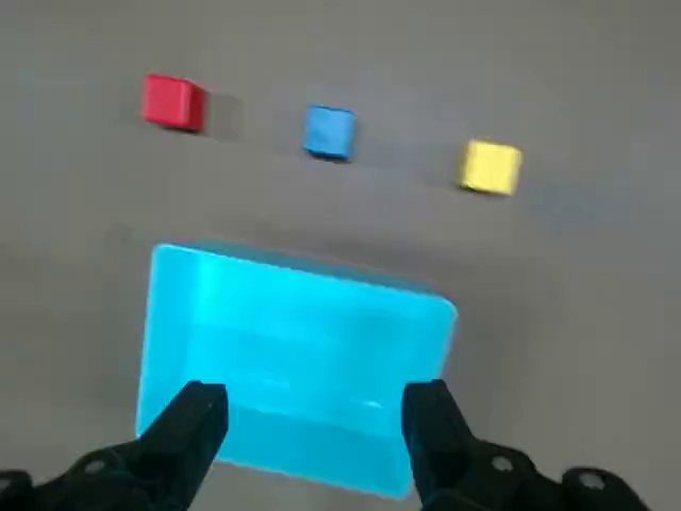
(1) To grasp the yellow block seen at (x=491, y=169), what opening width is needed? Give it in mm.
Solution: Around 58 millimeters, I'd say.
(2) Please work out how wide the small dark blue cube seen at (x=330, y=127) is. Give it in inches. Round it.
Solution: 2 inches, roughly.
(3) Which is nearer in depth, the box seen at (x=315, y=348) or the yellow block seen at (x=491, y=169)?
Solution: Closer: the yellow block
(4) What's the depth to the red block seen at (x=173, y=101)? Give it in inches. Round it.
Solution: That's 18 inches.
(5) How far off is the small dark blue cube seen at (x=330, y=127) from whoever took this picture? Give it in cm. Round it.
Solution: About 45 centimeters.
